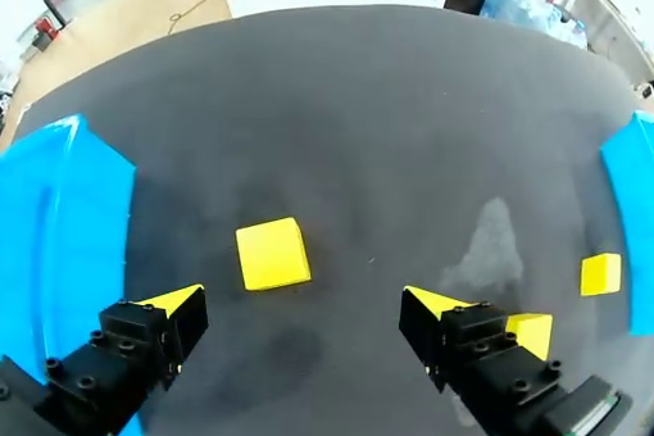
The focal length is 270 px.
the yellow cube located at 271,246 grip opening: 1.2 in
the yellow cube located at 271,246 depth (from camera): 5.0 in
